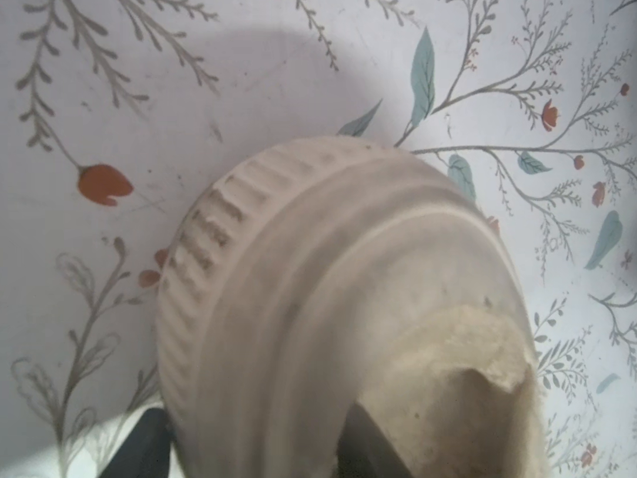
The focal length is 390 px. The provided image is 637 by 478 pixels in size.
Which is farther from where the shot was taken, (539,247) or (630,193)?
(630,193)

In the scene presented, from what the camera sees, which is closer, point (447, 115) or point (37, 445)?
point (37, 445)

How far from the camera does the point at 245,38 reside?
0.093 metres

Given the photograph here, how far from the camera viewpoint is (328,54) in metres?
0.106

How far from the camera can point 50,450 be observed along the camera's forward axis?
0.090 metres

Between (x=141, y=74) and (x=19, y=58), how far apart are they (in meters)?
0.024

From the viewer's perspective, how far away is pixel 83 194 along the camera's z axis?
8.1cm

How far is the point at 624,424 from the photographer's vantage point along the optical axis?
0.249m

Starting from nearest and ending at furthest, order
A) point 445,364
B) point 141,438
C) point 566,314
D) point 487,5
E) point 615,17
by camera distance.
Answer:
point 141,438 < point 445,364 < point 487,5 < point 615,17 < point 566,314

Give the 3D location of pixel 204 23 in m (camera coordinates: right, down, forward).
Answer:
(-0.027, -0.048, 0.087)

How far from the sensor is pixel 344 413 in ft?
0.276

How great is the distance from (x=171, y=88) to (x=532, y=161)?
138 millimetres

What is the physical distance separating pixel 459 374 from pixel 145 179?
0.294ft

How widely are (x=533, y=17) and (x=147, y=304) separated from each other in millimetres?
157

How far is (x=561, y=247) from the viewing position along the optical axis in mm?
184

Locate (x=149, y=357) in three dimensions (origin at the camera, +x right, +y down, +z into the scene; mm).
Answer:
(-43, 28, 97)

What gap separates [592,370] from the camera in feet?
0.719

